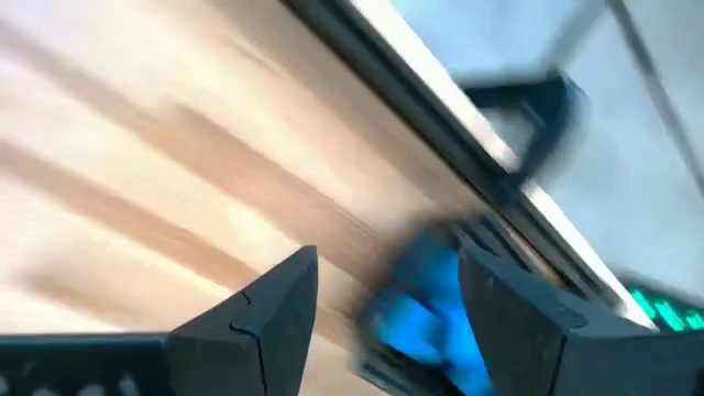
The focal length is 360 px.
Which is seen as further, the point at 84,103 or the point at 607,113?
the point at 607,113

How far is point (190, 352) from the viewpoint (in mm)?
40

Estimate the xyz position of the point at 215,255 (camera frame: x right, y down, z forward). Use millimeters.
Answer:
(-79, 31, 195)

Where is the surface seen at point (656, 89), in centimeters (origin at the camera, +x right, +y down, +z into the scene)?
(138.1, -50.6, 164.8)

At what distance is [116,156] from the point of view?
167 mm

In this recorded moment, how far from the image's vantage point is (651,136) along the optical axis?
5.580ft

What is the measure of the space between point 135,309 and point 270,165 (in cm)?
10.2

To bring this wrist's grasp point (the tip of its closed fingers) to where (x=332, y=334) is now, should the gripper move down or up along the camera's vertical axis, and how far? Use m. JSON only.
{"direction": "down", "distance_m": 0.072}

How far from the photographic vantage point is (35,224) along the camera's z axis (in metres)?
0.160

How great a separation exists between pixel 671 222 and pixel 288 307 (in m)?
2.515

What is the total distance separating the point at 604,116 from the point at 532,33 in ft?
1.697

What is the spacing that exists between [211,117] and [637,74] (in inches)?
78.33

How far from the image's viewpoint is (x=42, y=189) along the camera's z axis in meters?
0.158

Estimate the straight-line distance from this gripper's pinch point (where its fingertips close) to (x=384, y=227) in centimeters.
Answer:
12.7

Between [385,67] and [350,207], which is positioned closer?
[385,67]

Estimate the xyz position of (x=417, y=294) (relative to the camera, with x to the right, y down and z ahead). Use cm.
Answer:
(3.6, 5.9, 22.1)

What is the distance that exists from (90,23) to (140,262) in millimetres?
112

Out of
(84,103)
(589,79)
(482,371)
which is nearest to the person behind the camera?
(84,103)

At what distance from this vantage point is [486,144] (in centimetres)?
23.5

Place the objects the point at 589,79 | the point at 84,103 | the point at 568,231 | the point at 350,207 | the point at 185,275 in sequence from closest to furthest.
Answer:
the point at 84,103 < the point at 185,275 < the point at 350,207 < the point at 568,231 < the point at 589,79

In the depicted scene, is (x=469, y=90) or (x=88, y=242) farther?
(x=469, y=90)

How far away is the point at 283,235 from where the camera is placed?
20.9cm

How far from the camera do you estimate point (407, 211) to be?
0.241 meters

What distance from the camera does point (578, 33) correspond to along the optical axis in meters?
1.419

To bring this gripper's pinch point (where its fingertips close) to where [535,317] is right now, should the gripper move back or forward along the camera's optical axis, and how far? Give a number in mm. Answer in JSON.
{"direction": "back", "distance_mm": 41}

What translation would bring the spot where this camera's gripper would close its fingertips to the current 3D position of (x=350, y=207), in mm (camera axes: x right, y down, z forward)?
(-16, -13, 114)

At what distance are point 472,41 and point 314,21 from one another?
1.216 meters
